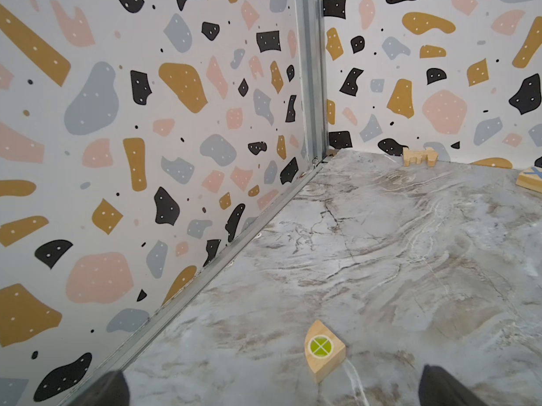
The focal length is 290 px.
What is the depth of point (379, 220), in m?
0.344
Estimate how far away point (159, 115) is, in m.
0.308
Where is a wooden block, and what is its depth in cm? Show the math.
Location: (323, 346)
Edges: (307, 363), (335, 335)
Apparent size = √((335 - 307)² + (363 - 335)²) = 40 px
Real size ≈ 2.8 cm
Distance = focal length · real size / apparent size = 290 · 2.8 / 40 = 20.3 cm
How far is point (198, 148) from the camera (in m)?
0.355
